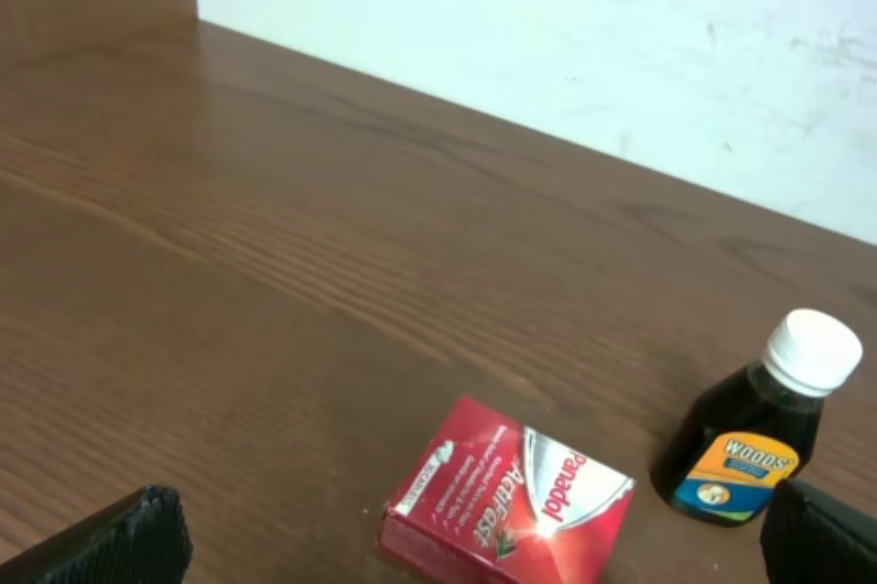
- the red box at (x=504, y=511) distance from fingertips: 15.5 cm
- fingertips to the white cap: 19.2 cm
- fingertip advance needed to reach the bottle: 13.5 cm
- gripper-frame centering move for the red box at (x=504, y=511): right by 1.8 cm, down by 10.9 cm
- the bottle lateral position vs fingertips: right by 12.1 cm
